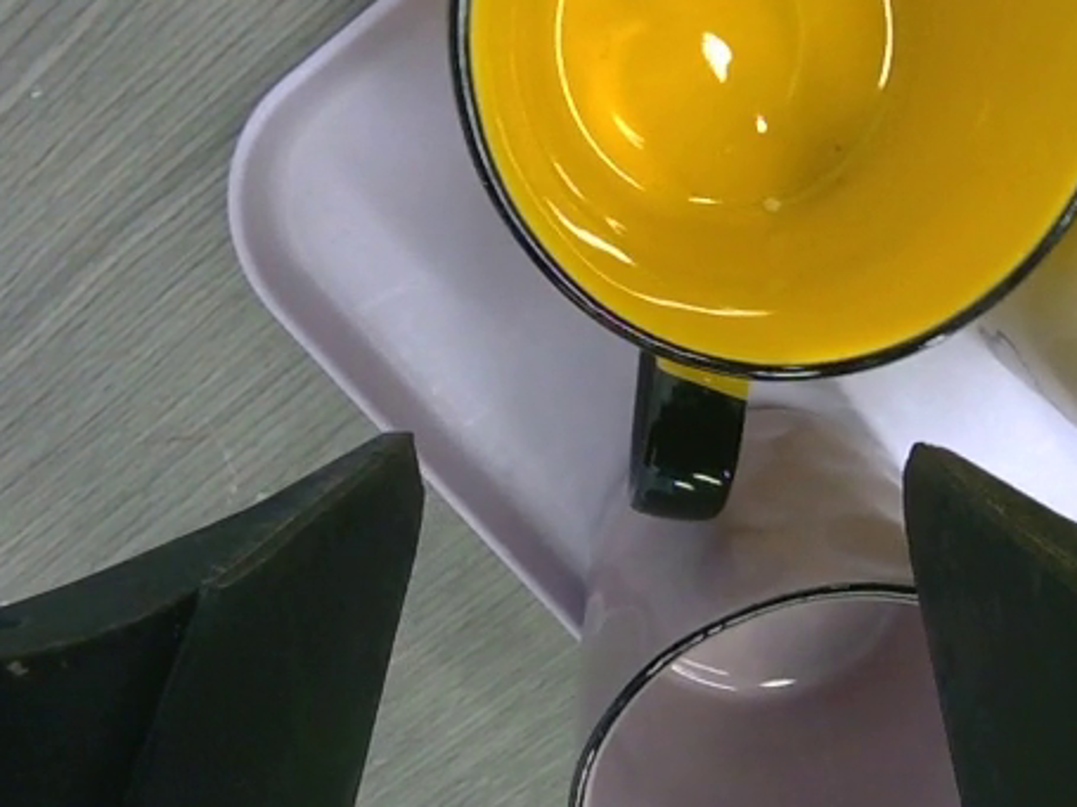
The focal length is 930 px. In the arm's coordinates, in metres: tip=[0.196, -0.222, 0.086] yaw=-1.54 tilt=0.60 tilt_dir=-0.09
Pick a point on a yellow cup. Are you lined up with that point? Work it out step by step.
Yellow cup: at (796, 39)
Going straight down, the gripper lands at: (659, 457)
Offset right in the picture ≈ 0.029 m
Offset up in the picture ≈ 0.067 m
Picture right, in the arm's axes = (cos(yaw), sin(yaw)) = (cos(-1.54), sin(-1.54)) = (0.031, -1.000)
Picture up, in the arm's axes = (-sin(yaw), cos(yaw)) = (1.000, 0.031)
Move = offset right · picture right + offset up · picture up = 0.029 · (0.031, -1.000) + 0.067 · (1.000, 0.031) = (0.068, -0.027) m
Target = tip + move = (0.196, -0.222) + (0.068, -0.027) = (0.264, -0.249) m
Length of the move = √(0.068² + (-0.027)²) = 0.073 m
Lined up (within 0.02 m)? 0.073 ≥ 0.02, so no
